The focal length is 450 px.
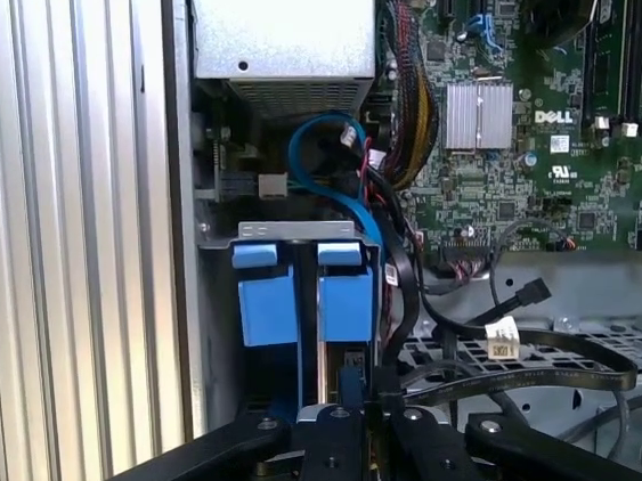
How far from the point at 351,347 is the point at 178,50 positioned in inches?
4.94

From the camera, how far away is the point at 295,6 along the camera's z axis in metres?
0.153

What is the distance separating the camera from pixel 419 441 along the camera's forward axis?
99 mm

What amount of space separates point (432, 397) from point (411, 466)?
9.6 centimetres

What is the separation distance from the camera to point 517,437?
9.8cm

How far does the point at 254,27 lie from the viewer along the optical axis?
0.505 ft

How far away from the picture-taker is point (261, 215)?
0.746 ft

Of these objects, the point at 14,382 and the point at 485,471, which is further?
the point at 14,382

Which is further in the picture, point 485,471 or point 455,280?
point 455,280

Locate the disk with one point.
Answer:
(343, 303)

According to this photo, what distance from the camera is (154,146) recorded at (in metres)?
0.320

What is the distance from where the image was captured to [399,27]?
0.725ft

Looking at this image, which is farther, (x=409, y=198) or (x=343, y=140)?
(x=409, y=198)

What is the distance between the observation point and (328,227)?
0.561 ft

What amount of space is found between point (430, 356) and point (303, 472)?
207mm

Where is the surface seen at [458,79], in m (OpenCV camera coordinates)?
(0.091, -0.106, 0.296)

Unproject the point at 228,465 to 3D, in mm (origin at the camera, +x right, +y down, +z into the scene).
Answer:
(-19, 47, 94)

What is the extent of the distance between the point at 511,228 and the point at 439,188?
5.6 cm
